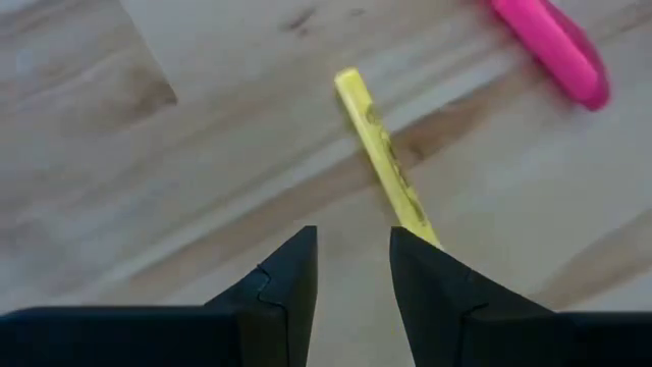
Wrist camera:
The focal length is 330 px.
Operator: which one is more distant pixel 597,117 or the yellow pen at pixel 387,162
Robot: pixel 597,117
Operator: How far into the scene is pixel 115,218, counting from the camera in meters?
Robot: 0.111 m
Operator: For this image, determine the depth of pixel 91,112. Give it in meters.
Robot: 0.105 m
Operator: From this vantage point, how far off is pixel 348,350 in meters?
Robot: 0.138 m
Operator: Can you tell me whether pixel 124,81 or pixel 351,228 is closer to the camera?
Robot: pixel 124,81
